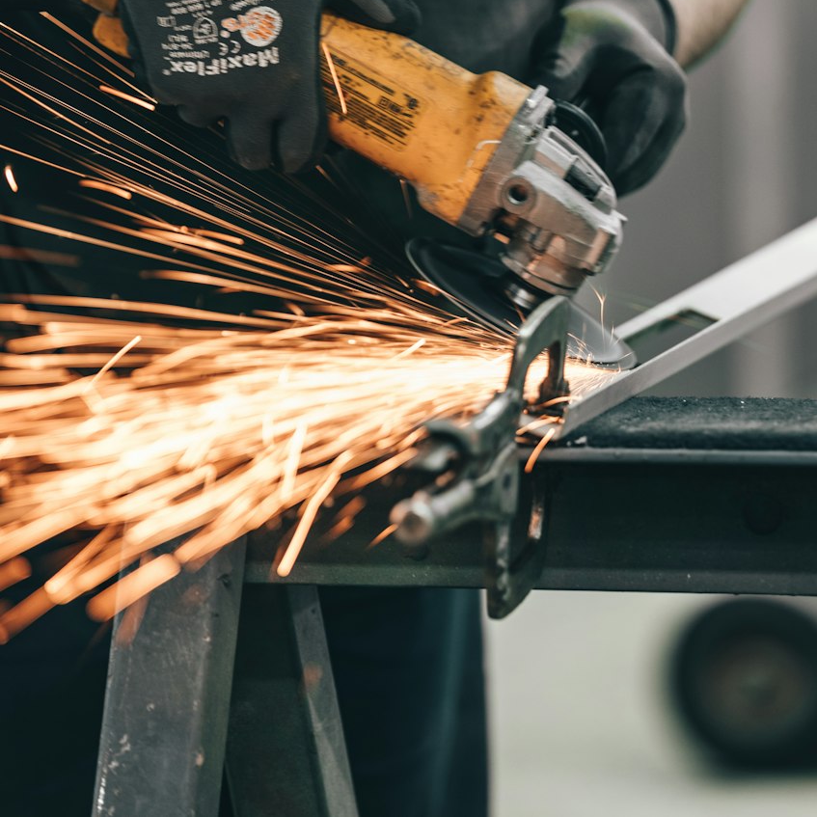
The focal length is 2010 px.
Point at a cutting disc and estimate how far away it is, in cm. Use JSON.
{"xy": [493, 300], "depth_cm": 92.8}
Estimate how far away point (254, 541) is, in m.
0.80
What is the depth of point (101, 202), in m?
0.95
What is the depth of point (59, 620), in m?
0.94
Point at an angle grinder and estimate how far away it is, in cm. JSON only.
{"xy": [458, 169], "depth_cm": 88.2}
